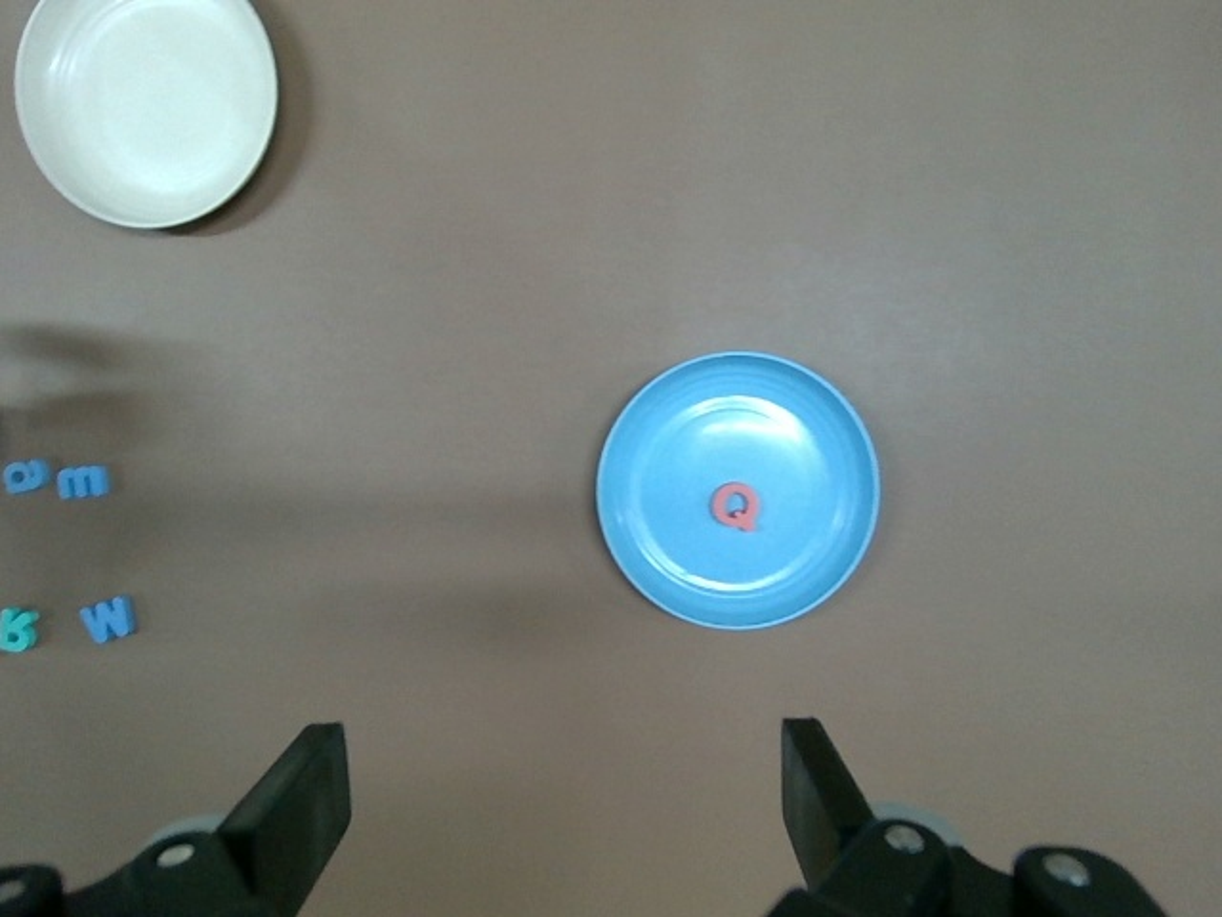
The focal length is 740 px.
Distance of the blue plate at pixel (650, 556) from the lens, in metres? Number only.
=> 0.544
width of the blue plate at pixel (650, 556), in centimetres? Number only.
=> 19.9
